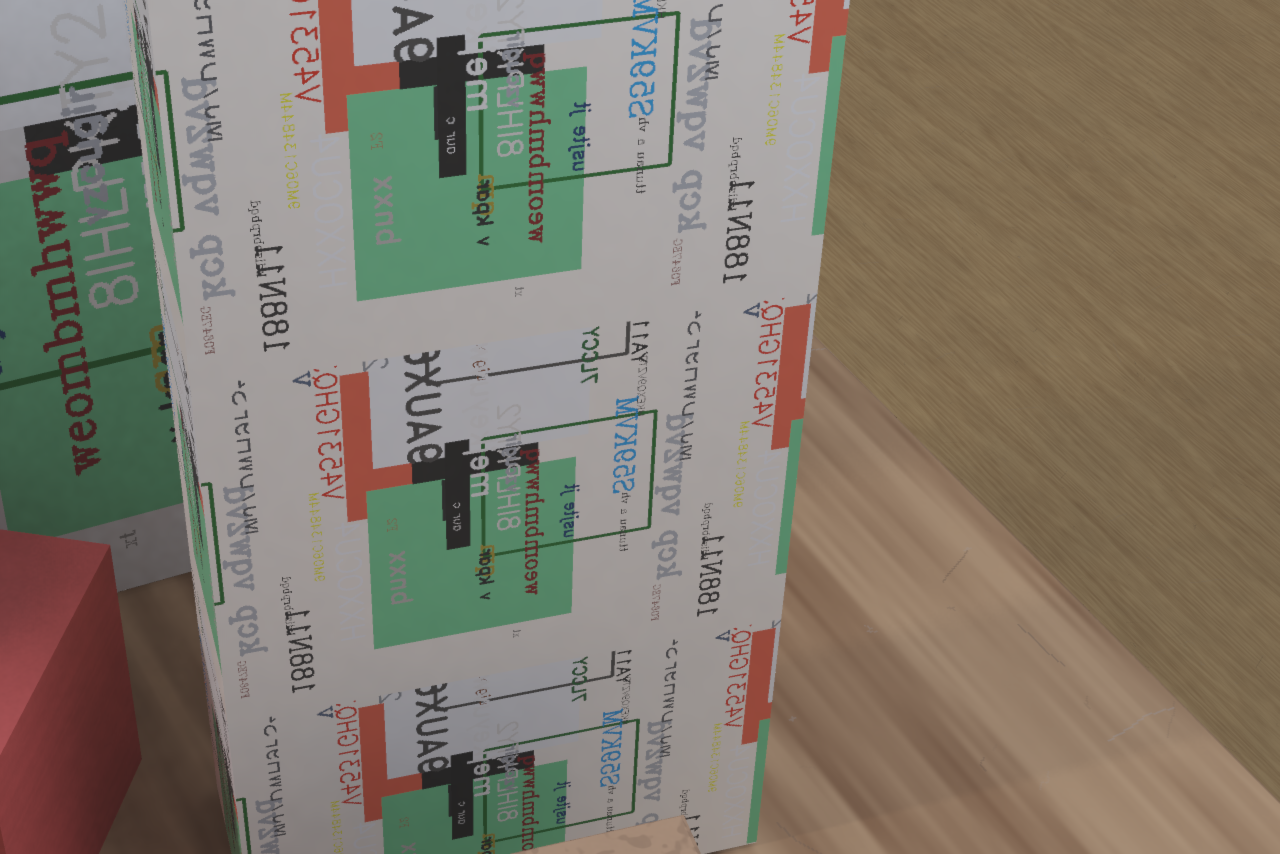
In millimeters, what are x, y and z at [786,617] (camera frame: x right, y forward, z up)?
(28, 423, -36)

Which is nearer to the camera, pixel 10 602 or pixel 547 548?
pixel 547 548

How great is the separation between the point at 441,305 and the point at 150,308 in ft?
0.375

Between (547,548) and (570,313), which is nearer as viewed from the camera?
(570,313)

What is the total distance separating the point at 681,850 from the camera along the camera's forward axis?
0.315 meters

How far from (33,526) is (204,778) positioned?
0.058 meters

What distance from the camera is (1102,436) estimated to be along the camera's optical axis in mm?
1964

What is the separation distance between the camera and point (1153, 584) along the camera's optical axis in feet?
5.952

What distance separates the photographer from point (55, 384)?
38.6 cm

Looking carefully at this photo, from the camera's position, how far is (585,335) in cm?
29.8

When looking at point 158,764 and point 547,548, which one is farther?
point 158,764

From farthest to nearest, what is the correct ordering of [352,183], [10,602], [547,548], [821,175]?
[10,602] > [547,548] > [821,175] > [352,183]

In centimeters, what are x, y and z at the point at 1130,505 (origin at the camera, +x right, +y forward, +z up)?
(42.0, 189.1, -6.7)

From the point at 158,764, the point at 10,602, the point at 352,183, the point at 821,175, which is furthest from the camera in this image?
the point at 158,764

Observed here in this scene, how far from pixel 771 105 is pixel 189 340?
0.262 feet

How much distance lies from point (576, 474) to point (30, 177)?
0.112m

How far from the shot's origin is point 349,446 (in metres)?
0.298

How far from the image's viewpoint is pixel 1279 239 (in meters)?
2.223

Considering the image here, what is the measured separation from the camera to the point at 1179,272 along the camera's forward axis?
2.170 m

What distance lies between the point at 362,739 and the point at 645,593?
0.048m

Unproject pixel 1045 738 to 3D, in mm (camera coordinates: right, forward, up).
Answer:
(74, 401, -57)

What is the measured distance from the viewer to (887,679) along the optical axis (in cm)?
41.1

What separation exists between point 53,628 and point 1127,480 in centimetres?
165.8
